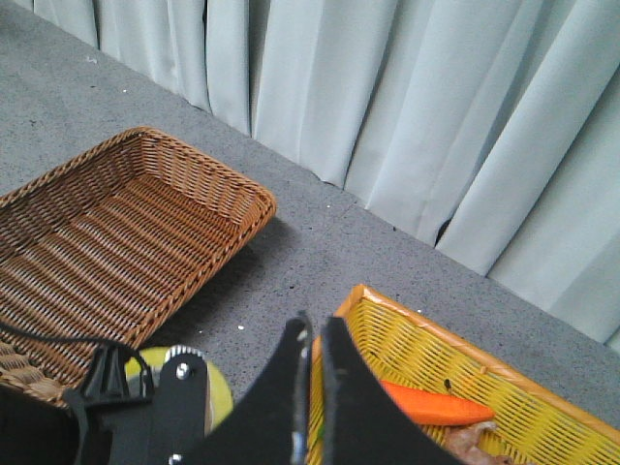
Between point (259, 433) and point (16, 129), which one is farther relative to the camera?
point (16, 129)

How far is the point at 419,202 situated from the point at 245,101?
0.309 meters

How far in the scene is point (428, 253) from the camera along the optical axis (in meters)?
0.660

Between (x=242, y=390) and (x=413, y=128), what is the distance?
1.137 feet

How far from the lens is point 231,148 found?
0.745 meters

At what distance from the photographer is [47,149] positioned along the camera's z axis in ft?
2.229

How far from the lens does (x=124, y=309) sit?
0.503m

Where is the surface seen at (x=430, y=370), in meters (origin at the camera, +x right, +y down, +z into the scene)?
(0.122, 0.154, 0.497)

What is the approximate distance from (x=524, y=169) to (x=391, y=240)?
20.4 centimetres

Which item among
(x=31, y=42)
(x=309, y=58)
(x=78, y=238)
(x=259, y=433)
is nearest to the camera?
(x=259, y=433)

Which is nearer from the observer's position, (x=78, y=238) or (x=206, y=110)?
(x=78, y=238)

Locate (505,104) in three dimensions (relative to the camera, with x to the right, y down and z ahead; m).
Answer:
(0.204, -0.126, 0.508)

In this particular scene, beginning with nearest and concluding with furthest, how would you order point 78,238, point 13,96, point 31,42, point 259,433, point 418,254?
point 259,433 → point 78,238 → point 418,254 → point 13,96 → point 31,42

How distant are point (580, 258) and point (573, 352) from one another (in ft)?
0.396

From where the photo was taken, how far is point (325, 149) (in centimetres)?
68.8

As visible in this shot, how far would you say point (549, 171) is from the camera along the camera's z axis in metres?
0.524

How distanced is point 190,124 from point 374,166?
12.32 inches

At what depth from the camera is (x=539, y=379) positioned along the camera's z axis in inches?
21.57

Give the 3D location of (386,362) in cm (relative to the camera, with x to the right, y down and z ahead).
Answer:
(7.8, 15.2, 51.5)

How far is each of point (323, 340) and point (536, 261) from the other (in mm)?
580

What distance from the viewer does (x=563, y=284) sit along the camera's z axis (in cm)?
58.7

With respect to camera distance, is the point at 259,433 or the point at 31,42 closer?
the point at 259,433

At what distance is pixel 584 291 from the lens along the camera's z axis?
0.573 m
